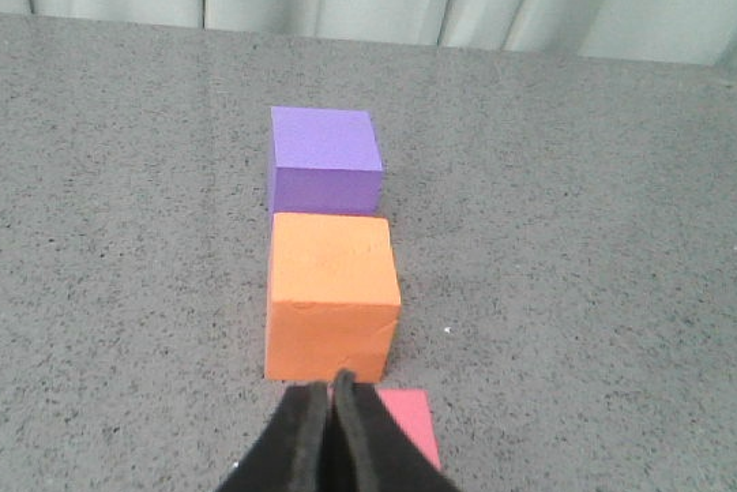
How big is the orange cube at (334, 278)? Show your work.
Real span ≈ 8.2 cm
Edges: (330, 377), (338, 215)
Span in the image = sqrt((338 - 330)^2 + (377 - 215)^2) = 162 px
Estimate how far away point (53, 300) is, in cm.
36.1
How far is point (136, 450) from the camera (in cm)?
30.6
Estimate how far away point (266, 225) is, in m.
0.423
